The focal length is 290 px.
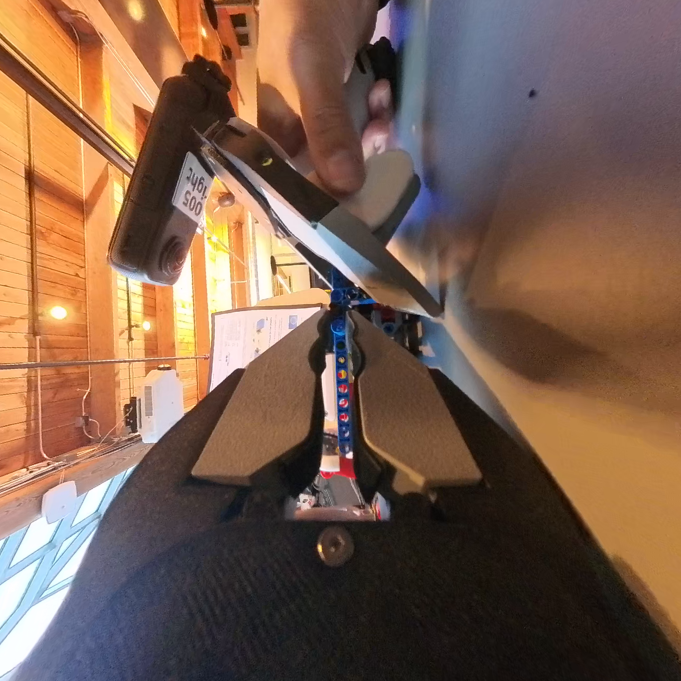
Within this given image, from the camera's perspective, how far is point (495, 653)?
0.129ft

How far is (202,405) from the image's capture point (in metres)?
0.08

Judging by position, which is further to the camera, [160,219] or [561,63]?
[160,219]

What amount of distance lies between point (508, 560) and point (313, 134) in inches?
6.39

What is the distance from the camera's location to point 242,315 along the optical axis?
0.75 meters

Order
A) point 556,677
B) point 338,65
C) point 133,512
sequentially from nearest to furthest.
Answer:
point 556,677 < point 133,512 < point 338,65

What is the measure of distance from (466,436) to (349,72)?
0.18 m

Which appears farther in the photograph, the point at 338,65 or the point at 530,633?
the point at 338,65

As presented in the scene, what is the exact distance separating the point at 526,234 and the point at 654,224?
0.03 metres

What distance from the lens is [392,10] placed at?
0.588ft

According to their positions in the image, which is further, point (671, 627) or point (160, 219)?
point (160, 219)

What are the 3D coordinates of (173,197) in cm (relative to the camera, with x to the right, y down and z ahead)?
(-9.3, -8.0, 16.3)

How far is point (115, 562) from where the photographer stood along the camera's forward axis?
5.1cm

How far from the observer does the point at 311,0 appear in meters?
0.13

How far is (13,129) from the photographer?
8.461 feet

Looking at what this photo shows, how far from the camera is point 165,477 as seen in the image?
64 mm

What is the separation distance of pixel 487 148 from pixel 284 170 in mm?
81

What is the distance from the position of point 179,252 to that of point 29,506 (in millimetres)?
2976

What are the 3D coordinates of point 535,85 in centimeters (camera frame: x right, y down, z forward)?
(4.2, -5.5, 6.3)

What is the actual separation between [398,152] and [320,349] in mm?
102

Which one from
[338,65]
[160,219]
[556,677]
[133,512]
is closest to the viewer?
[556,677]

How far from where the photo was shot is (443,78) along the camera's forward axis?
0.11m

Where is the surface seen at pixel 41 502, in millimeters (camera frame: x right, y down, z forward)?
(-2131, 1155, 2078)
